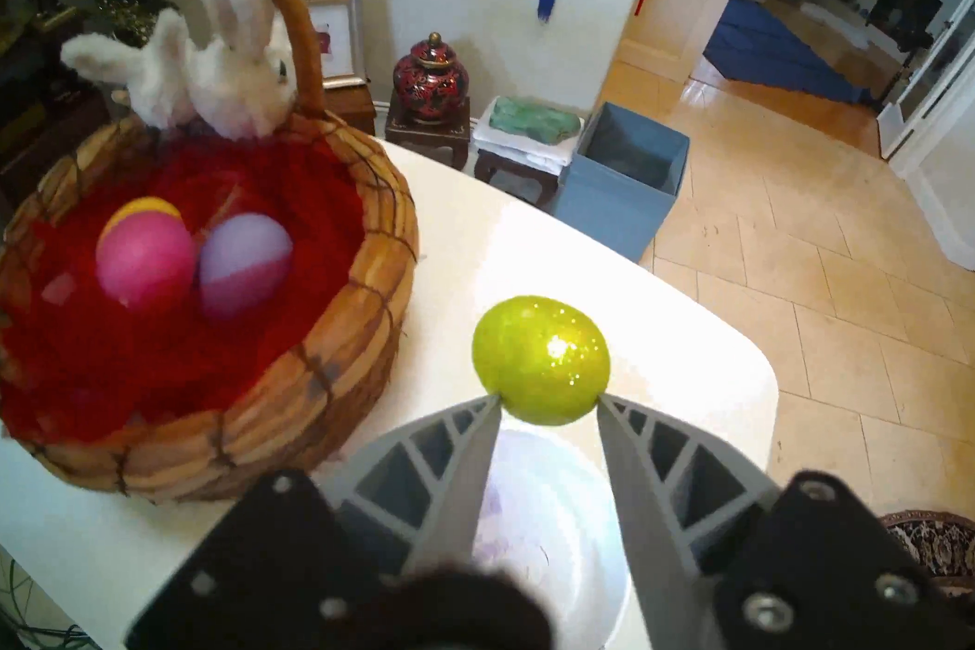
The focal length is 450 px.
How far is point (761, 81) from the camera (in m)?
2.931
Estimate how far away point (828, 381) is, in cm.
144.7
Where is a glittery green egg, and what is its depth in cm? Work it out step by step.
Position in the image: (540, 360)
Endpoints: (475, 328), (603, 392)
Size in pixels = sqrt((603 - 475)**2 + (392 - 328)**2) = 143 px
Real size ~ 3.8 cm
Depth = focal length * real size / size in pixels = 450 * 3.8 / 143 = 12.0 cm
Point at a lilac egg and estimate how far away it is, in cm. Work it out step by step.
Position in the image: (246, 263)
Endpoints: (199, 283), (291, 239)
Size in pixels = sqrt((291 - 199)**2 + (283 - 239)**2) = 102 px
Real size ~ 4.3 cm
Depth = focal length * real size / size in pixels = 450 * 4.3 / 102 = 19.0 cm
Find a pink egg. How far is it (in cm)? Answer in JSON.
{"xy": [147, 257], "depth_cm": 15.4}
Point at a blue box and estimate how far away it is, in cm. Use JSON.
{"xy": [624, 182], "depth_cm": 129.2}
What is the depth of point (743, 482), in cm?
7.9
